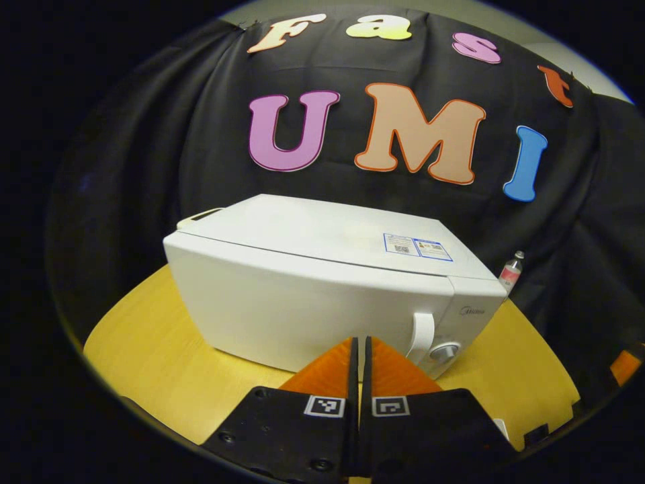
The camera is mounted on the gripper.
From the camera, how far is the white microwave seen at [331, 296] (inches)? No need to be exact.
7

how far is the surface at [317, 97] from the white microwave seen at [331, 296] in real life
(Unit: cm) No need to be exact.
61

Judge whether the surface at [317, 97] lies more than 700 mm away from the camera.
no

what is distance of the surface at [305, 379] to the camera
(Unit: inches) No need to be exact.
3

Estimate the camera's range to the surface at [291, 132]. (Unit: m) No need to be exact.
0.57

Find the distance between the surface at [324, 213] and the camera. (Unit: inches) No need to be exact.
13

